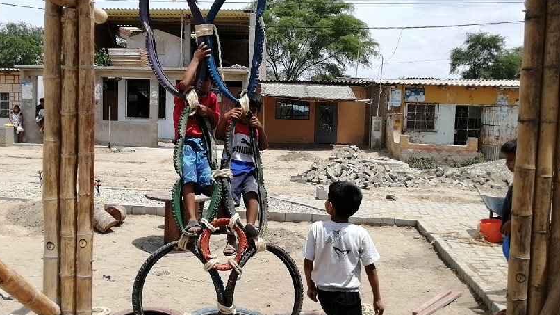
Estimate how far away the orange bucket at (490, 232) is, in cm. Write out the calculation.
Edge pixels: (490, 218), (491, 242)
Physical size ≈ 33.1 cm
Size in the image = √((491 - 490)² + (242 - 218)²) = 24 px
Focal length ≈ 530 px
Distance = focal length · physical size / size in the image = 530 · 33.1 / 24 = 731.0 cm
